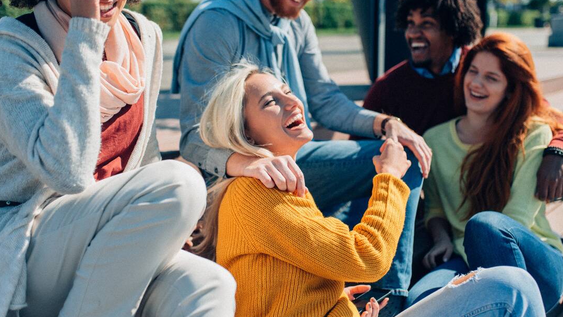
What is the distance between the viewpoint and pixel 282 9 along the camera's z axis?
2663 mm

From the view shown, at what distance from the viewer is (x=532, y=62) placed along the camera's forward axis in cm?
267

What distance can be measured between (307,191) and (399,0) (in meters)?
1.99

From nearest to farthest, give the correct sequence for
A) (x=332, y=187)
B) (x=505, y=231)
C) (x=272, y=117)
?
(x=272, y=117) → (x=505, y=231) → (x=332, y=187)

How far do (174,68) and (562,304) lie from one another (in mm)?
2028

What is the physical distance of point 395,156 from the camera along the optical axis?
2.08 m

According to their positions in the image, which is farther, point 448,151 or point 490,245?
point 448,151

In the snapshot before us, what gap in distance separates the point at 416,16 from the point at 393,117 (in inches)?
33.1

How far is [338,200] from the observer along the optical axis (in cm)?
268

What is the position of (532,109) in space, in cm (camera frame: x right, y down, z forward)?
(114, -22, 266)

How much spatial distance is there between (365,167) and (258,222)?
1.11m

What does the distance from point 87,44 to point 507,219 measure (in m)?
1.67

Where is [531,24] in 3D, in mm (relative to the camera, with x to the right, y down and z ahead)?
(16378, -8753, 38494)

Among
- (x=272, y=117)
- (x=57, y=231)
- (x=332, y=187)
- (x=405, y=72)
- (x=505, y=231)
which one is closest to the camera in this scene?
(x=57, y=231)

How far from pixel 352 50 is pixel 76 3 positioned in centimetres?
1348

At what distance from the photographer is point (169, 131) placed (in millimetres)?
3923

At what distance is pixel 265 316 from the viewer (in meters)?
1.58

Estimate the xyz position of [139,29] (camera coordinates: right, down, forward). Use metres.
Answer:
(-0.47, -0.43, 1.98)

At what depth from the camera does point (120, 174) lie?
1526 millimetres

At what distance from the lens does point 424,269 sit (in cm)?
268

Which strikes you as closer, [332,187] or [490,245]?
[490,245]

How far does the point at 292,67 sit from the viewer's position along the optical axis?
9.09 ft

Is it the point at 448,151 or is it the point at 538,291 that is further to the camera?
the point at 448,151
